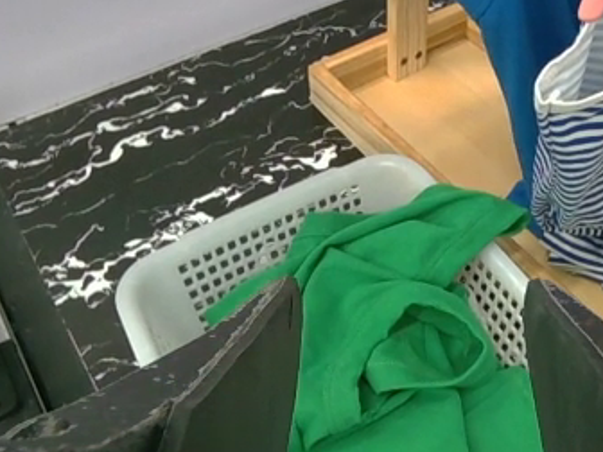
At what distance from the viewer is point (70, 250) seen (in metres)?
0.707

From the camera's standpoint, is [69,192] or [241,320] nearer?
[241,320]

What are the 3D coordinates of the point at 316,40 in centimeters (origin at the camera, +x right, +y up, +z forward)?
(2.0, 23.4, 88.4)

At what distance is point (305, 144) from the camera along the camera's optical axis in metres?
0.770

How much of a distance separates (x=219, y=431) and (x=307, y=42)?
82.9 centimetres

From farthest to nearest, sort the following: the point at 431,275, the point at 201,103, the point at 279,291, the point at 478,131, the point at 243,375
1. the point at 201,103
2. the point at 478,131
3. the point at 431,275
4. the point at 279,291
5. the point at 243,375

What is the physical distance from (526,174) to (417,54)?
30.5 centimetres

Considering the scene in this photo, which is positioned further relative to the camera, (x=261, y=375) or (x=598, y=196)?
(x=598, y=196)

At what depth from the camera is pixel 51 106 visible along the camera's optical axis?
34.09 inches

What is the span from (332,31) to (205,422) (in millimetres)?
853

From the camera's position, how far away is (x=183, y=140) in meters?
0.787

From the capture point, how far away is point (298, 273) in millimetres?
528

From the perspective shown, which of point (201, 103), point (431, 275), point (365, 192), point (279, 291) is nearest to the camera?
point (279, 291)

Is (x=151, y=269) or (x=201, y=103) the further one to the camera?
(x=201, y=103)

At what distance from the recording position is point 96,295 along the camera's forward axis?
26.45 inches

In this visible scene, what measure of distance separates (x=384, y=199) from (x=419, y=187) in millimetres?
38

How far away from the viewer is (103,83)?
87.7 cm

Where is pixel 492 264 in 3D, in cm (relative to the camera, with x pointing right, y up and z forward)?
(14.5, -2.9, 52.1)

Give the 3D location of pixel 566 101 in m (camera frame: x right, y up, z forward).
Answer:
(0.132, 0.063, 0.336)

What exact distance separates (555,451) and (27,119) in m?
0.812

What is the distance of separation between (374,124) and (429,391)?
0.330m

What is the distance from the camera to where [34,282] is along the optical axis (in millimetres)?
689

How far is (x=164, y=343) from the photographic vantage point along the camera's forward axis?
0.540m
